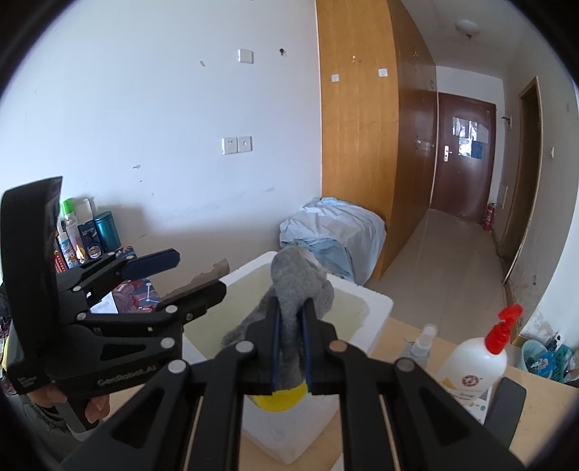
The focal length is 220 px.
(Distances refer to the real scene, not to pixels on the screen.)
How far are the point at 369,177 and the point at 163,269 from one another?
1489 millimetres

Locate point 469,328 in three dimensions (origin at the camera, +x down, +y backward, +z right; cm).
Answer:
(58.1, -110.9, 127.9)

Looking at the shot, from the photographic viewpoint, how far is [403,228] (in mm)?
1859

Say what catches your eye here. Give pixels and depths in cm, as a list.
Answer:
- small spray bottle (422, 341): 20.9 cm
- grey cloth (300, 283): 11.3 cm

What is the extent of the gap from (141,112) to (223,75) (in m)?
0.448

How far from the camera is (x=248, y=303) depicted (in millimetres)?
265

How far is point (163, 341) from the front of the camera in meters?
0.089

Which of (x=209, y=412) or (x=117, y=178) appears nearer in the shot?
(x=209, y=412)

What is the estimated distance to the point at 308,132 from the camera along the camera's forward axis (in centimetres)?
139.7

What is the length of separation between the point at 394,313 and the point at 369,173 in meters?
0.982

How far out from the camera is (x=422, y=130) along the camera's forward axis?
5.618 ft

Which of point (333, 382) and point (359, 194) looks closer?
point (333, 382)

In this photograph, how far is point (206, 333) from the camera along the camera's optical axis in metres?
0.224

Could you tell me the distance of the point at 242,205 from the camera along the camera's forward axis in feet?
3.975

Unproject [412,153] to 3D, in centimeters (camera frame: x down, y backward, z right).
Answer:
(-77.4, -153.2, 101.9)

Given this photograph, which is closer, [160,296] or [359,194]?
[160,296]

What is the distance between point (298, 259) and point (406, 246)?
2386 mm

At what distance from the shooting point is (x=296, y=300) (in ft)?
0.349
